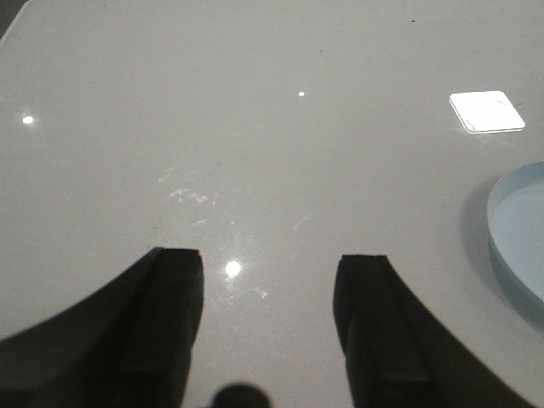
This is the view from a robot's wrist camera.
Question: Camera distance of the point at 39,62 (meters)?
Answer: approx. 0.58 m

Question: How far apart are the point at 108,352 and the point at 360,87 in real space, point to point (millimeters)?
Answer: approx. 498 mm

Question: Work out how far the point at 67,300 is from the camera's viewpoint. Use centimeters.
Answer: approx. 34 cm

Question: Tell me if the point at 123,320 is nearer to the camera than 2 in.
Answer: no

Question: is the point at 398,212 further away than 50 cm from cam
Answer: no

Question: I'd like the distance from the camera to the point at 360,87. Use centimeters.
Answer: approx. 53 cm

